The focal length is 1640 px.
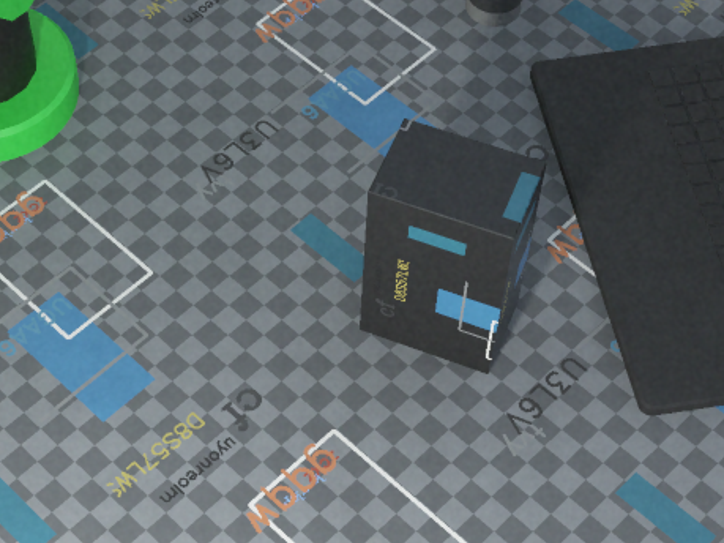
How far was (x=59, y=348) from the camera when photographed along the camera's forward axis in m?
1.142

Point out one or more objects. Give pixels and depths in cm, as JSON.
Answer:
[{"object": "box", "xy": [447, 243], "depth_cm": 104.0}]

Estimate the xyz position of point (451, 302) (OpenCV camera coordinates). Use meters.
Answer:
(0.059, 0.020, 1.089)

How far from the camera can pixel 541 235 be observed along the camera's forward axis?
1212mm

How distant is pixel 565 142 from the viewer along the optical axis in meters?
1.247

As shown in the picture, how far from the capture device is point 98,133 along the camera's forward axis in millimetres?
1254

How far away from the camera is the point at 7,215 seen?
120.7cm

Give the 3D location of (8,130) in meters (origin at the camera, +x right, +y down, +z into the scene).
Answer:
(-0.263, -0.106, 1.210)

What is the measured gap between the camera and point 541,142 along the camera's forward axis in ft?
4.139

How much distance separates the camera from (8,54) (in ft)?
3.910

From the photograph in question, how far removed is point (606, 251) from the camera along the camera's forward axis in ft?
3.906
